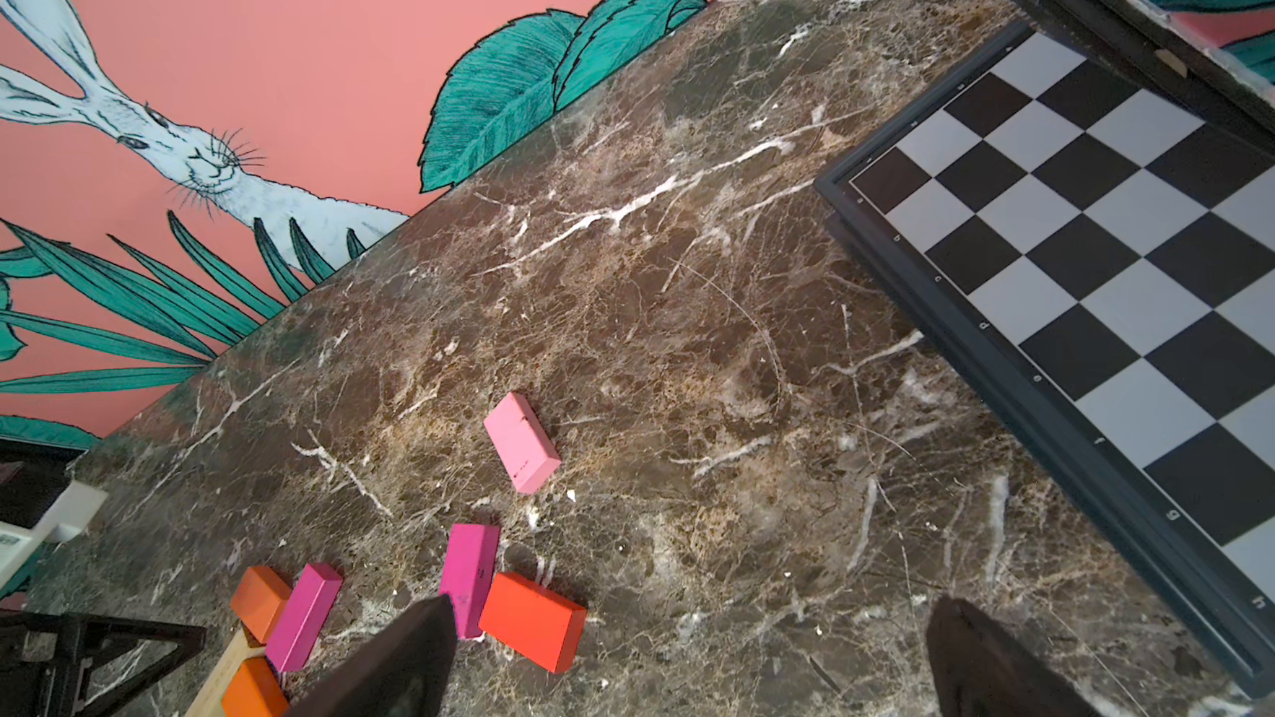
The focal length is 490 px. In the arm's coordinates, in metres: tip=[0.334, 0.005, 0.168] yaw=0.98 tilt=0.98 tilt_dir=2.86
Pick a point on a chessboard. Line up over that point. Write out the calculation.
Chessboard: pixel (1125, 276)
Going straight down, the gripper lands at: (830, 609)
Offset right in the picture ≈ 0.134 m
Offset up in the picture ≈ 0.111 m
Picture right, in the arm's axes = (cos(yaw), sin(yaw)) = (cos(0.98), sin(0.98)) = (0.557, 0.830)
Picture up, in the arm's axes = (-sin(yaw), cos(yaw)) = (-0.830, 0.557)
Move = offset right × picture right + offset up × picture up = 0.134 × (0.557, 0.830) + 0.111 × (-0.830, 0.557) = (-0.017, 0.173) m
New position = tip + move = (0.334, 0.005) + (-0.017, 0.173) = (0.317, 0.178) m
Distance to move = √((-0.017)² + 0.173²) = 0.174 m
Lined up already (within 0.02 m)? 0.174 ≥ 0.02, so no
